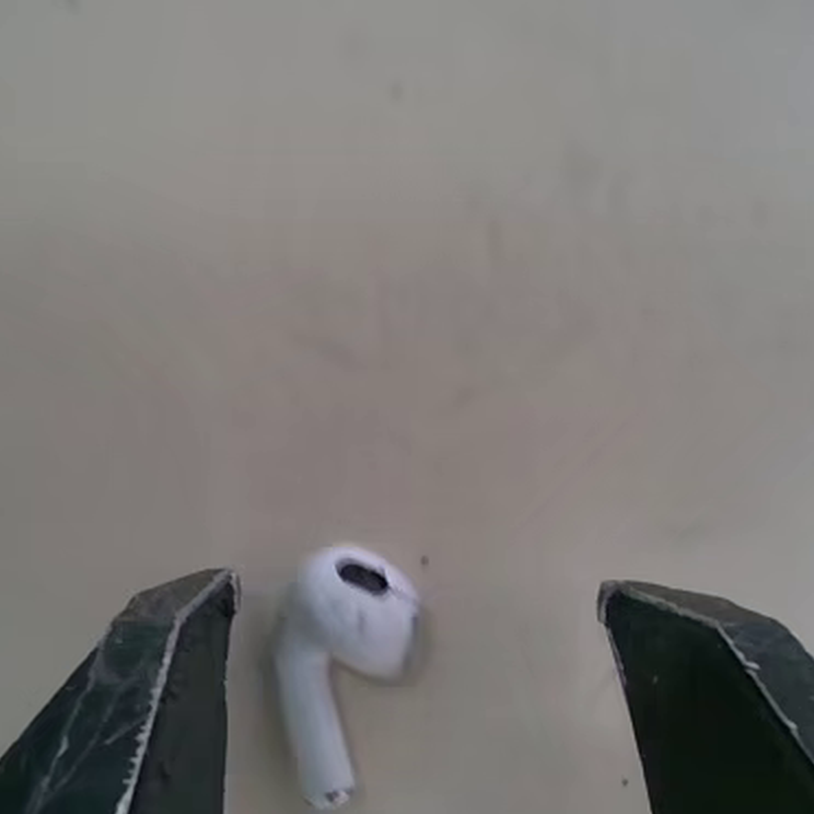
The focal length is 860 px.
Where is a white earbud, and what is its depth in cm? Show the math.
Position in the image: (351, 609)
Opposite edges: (295, 756), (378, 556)
Size in the image = sqrt((378 - 295)^2 + (756 - 556)^2) = 217 px
Physical size ≈ 2.6 cm
Depth = focal length * physical size / size in the image = 860 * 2.6 / 217 = 10.3 cm
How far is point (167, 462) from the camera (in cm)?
10.7
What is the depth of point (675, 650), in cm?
8.9
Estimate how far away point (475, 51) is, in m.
0.12
